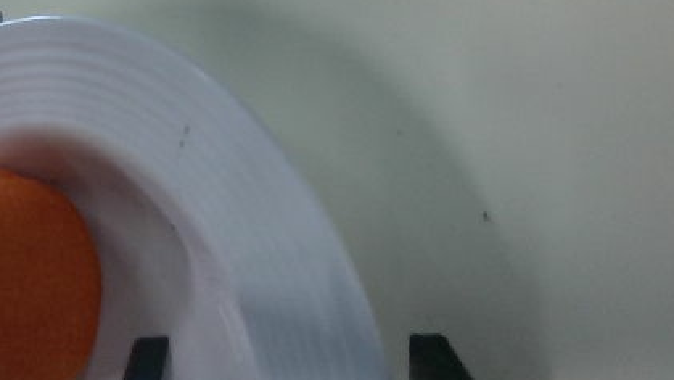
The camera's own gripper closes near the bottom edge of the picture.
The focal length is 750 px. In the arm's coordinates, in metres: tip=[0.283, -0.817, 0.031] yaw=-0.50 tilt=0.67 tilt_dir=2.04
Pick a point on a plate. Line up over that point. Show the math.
Plate: at (224, 260)
Going straight down, the gripper lands at: (288, 377)
Error right in the picture ~ -0.008 m
Error up in the picture ~ 0.024 m
Picture right, in the arm's axes = (cos(yaw), sin(yaw)) = (cos(-0.50), sin(-0.50)) = (0.878, -0.479)
Picture up, in the arm's axes = (-sin(yaw), cos(yaw)) = (0.479, 0.878)
Move = error right * picture right + error up * picture up = -0.008 * (0.878, -0.479) + 0.024 * (0.479, 0.878) = (0.004, 0.025) m
Goal = tip + move = (0.283, -0.817) + (0.004, 0.025) = (0.287, -0.792) m
Length of the move = sqrt(0.004**2 + 0.025**2) = 0.025 m
Already lined up (within 0.02 m)? 0.025 >= 0.02, so no
